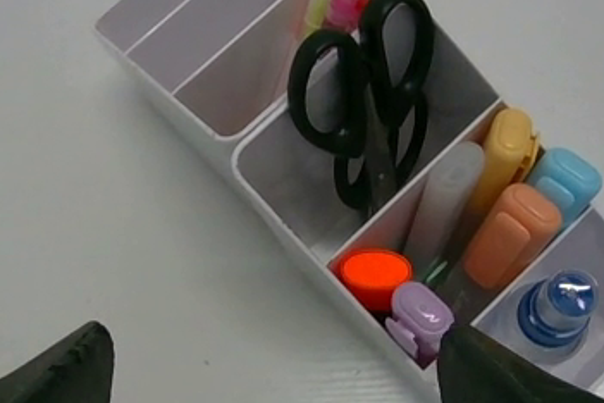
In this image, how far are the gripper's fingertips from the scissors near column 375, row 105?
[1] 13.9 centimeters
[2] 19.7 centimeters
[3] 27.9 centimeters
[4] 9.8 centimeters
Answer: 1
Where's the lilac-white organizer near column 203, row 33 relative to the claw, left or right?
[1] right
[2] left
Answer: 2
